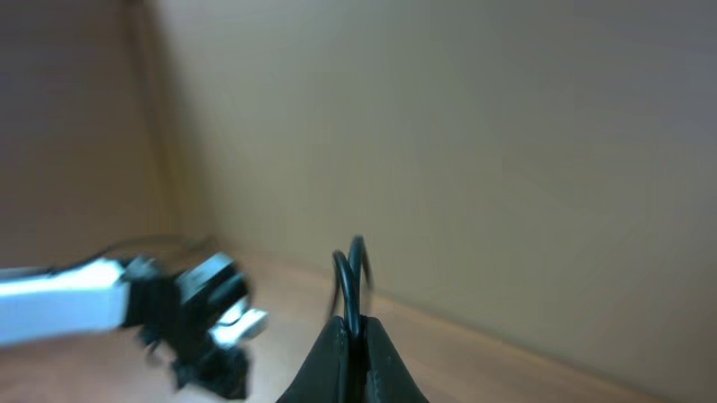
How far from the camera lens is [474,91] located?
62.9cm

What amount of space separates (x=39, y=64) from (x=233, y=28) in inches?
16.16

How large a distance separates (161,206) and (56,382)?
0.479 meters

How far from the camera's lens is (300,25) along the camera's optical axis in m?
0.746

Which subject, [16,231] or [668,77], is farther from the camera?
[16,231]

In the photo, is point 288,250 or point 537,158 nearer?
point 537,158

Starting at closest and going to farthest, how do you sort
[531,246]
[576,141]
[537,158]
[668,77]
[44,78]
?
1. [668,77]
2. [576,141]
3. [537,158]
4. [531,246]
5. [44,78]

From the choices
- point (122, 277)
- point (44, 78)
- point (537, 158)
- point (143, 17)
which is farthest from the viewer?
point (143, 17)

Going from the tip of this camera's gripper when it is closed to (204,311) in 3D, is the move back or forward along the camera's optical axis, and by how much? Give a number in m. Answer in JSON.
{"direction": "forward", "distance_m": 0.358}

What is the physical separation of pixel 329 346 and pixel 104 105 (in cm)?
104.3

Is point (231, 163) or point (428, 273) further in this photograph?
point (231, 163)

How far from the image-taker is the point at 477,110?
2.096 ft

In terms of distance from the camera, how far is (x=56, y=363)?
775mm

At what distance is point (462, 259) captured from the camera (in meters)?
0.771

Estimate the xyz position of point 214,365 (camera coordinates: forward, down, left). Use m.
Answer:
(0.481, 0.220, 0.187)

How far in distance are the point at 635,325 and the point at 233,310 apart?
2.272ft

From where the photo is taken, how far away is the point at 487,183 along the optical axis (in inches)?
26.74

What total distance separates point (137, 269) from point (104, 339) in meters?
0.585

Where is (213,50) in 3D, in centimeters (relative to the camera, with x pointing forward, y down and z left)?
(89.2, -36.9, 34.9)

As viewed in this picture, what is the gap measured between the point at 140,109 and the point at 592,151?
1035 millimetres

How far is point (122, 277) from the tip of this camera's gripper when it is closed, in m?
0.387

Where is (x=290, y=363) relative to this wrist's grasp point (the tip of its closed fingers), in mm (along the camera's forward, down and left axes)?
(667, 308, 135)

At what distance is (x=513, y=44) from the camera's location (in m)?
0.572

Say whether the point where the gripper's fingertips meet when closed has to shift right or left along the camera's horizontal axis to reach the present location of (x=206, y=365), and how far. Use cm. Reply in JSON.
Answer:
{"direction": "left", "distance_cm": 19.3}

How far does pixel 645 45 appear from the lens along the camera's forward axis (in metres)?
0.494

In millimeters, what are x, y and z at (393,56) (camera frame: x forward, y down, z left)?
(677, -269, -73)

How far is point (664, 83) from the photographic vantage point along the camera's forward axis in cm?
49.9
